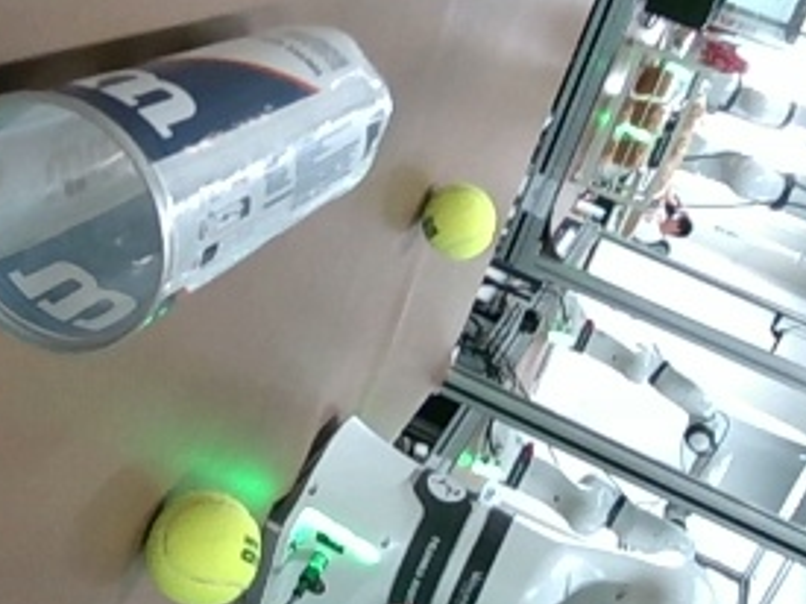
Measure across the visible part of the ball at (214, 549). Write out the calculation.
True size ≈ 6.5 cm
Opposite edges: (145, 549), (259, 549)
Size in the image = 259 - 145 = 114 px
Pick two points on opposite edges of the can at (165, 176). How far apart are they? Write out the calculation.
True size ≈ 6.8 cm
Opposite edges: (139, 68), (192, 287)
Size in the image = √((192 - 139)² + (287 - 68)²) = 225 px
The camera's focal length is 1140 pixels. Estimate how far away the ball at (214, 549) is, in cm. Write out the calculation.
Distance from the camera = focal length · true size / size in the image = 1140 · 6.5 / 114 = 65.0 cm
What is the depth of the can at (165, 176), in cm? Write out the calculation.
Distance from the camera = focal length · true size / size in the image = 1140 · 6.8 / 225 = 34.5 cm
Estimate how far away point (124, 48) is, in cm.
39.3
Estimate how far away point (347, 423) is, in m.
1.050
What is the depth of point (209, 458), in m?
0.708
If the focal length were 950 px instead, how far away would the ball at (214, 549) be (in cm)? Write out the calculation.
Distance from the camera = focal length · true size / size in the image = 950 · 6.5 / 114 = 54.2 cm
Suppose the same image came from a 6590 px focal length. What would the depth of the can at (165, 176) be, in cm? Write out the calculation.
Distance from the camera = focal length · true size / size in the image = 6590 · 6.8 / 225 = 199.2 cm
